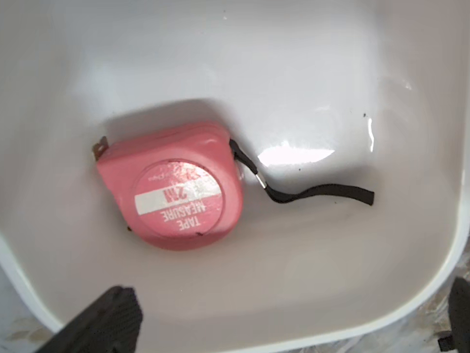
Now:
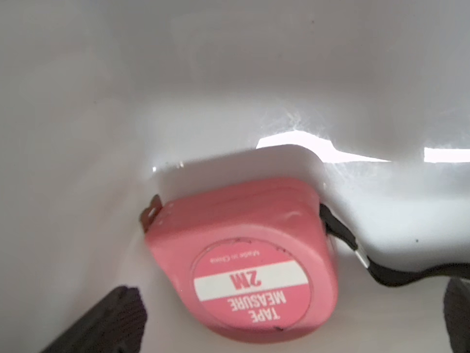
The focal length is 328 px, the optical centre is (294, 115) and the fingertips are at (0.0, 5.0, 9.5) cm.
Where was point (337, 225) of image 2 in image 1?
[242, 155]
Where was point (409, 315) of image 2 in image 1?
[294, 225]
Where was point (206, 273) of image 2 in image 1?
[144, 190]
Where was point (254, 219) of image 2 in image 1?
[181, 145]
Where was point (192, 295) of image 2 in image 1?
[133, 210]
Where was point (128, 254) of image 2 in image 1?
[82, 180]
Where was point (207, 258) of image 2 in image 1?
[145, 177]
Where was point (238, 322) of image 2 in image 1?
[169, 231]
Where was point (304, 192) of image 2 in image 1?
[218, 128]
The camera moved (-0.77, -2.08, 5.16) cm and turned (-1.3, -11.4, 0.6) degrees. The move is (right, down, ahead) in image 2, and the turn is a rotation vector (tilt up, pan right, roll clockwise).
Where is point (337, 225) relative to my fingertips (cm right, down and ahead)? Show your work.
Same point in image 1: (242, 155)
Lens distortion: small
Without the rotation = (242, 155) rotated by (1.3, 11.4, -0.6) degrees = (308, 147)
Shift in y = 147 - 225 = -78 px
Pixels from centre = 147 - 115 = 32 px
Depth = (focal length * move down - pixels from centre * move ahead) / shift = (328 * (-2.08) - 32 * 5.16) / (-78) = (-682.24 - 165.12) / (-78) = -847.36 / (-78) = 10.9 cm
Right of the camera ≈ 1.4 cm
Down from the camera ≈ 3.4 cm
From the fingertips = (right, down, depth) - fingertips = (1.4, 3.4, 10.9) - (0.0, 5.0, 9.5) = (1.4, -1.6, 1.4) cm
Between the fingers? no
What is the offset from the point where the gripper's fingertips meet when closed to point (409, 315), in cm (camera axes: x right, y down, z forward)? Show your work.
Same point in image 1: (294, 225)
Lens distortion: small
Without the rotation = (294, 225) rotated by (1.3, 11.4, -0.6) degrees = (361, 219)
Shift in y = 219 - 315 = -96 px
Pixels from centre = 219 - 115 = 104 px
Depth = (focal length * move down - pixels from centre * move ahead) / shift = (328 * (-2.08) - 104 * 5.16) / (-96) = (-682.24 - 536.64) / (-96) = -1218.88 / (-96) = 12.7 cm
Right of the camera ≈ 4.5 cm
Down from the camera ≈ 7.2 cm
From the fingertips = (right, down, depth) - fingertips = (4.5, 7.2, 12.7) - (0.0, 5.0, 9.5) = (4.5, 2.2, 3.2) cm
Between the fingers? no
